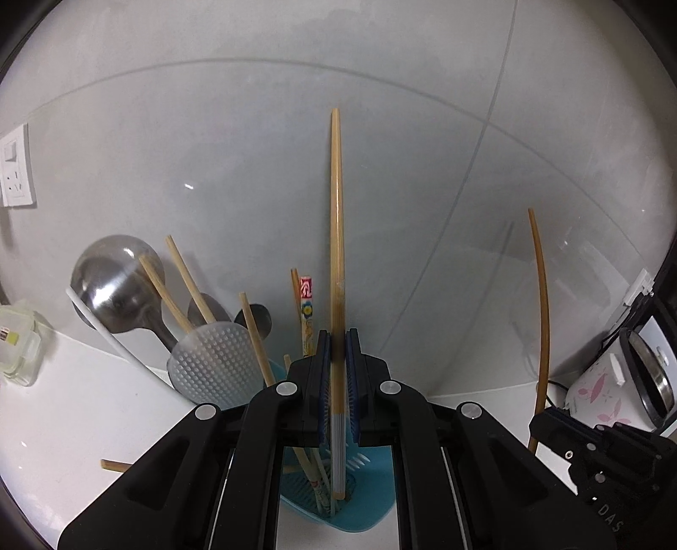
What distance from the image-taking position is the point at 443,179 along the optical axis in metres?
0.15

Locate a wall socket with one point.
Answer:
(15, 169)

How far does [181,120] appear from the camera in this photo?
113mm

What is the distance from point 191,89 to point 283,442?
173mm

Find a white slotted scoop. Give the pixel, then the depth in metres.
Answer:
(216, 364), 0.148 metres

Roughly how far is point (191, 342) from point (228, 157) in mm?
112

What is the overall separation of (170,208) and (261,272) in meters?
0.08

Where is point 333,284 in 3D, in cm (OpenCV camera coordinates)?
(-0.1, 0.3, 13.6)

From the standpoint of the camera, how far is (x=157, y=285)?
11.8cm

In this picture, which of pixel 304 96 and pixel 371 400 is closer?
pixel 371 400

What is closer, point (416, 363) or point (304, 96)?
point (304, 96)

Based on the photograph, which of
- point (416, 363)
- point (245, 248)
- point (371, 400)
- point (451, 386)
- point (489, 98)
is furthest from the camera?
point (451, 386)

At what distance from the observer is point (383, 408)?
0.241 feet

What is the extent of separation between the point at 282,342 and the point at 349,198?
0.15 meters

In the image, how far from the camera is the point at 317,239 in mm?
173

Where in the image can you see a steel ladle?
(112, 287)

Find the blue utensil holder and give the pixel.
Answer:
(372, 504)

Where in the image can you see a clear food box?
[17, 347]

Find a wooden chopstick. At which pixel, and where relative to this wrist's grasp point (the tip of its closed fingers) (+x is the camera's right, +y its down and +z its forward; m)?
(337, 236), offset (0.001, -0.057, 0.008)

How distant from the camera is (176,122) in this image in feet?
0.37

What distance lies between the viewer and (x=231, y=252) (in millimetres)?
174

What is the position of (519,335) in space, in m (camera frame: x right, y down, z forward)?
(0.237, 0.073, 0.269)

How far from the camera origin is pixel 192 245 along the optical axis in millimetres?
168
